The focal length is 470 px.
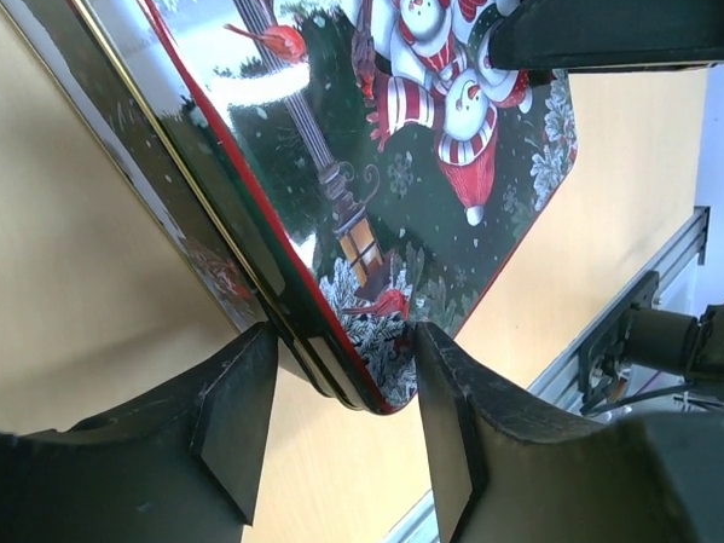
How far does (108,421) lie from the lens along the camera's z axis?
0.243 feet

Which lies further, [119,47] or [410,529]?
[410,529]

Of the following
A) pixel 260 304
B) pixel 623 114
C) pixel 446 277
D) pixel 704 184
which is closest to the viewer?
pixel 260 304

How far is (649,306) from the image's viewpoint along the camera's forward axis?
542mm

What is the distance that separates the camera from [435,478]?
0.11 metres

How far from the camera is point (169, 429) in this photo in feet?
0.23

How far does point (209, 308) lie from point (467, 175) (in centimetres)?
10.3

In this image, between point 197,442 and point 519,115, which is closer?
point 197,442

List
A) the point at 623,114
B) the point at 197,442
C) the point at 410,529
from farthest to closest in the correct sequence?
1. the point at 623,114
2. the point at 410,529
3. the point at 197,442

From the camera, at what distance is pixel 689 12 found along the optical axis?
136mm

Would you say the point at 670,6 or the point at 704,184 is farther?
the point at 704,184

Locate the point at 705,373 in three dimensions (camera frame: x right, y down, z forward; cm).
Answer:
(30.9, 9.2, 41.8)

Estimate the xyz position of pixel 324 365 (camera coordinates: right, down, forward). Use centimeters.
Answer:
(-1.1, 2.7, 13.4)

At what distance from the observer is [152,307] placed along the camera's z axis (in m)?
0.16

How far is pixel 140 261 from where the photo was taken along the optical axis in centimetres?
15.4

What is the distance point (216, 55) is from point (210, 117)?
1.2 centimetres

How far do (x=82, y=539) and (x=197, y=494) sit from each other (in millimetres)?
27

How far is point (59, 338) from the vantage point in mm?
142

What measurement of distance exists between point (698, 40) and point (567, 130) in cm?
6.9

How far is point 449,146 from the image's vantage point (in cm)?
14.4

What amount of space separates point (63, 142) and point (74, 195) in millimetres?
15

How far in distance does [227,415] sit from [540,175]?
155 millimetres

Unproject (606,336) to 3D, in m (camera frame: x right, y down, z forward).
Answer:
(0.237, 0.063, 0.454)
